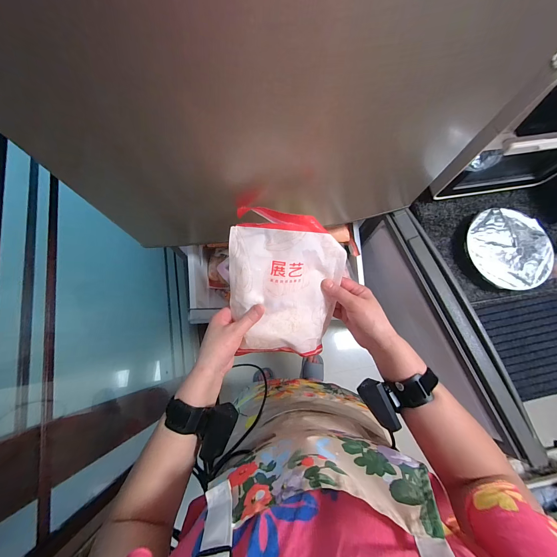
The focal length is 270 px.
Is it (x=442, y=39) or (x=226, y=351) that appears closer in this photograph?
(x=226, y=351)

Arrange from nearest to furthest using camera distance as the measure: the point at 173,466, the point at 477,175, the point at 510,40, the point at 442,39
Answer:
the point at 173,466 < the point at 510,40 < the point at 442,39 < the point at 477,175

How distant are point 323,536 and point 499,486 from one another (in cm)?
17.8

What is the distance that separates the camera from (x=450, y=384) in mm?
531

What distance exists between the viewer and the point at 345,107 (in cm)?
59.6

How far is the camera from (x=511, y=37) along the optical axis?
0.42 metres

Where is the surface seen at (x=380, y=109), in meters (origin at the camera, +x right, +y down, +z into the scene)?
(0.214, -0.356, 0.568)

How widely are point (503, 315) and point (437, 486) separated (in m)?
1.60

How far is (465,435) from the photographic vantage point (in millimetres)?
336

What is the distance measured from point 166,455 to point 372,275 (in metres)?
0.56

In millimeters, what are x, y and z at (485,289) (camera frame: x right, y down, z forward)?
(494, 26, 645)

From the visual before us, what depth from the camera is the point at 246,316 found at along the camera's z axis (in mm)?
401

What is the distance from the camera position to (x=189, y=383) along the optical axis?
366mm

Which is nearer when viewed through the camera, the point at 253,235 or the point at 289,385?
the point at 253,235

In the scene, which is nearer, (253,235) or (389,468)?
(389,468)

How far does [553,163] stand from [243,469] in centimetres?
90.7

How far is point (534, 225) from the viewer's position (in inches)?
25.93

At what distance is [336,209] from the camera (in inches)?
25.54

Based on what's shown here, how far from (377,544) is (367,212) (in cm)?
54.6

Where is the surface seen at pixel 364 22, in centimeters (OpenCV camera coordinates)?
(16.4, -49.0, 51.6)

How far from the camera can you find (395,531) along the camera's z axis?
9.28 inches

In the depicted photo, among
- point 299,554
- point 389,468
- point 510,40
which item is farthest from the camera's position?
point 510,40

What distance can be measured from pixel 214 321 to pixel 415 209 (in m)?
0.59
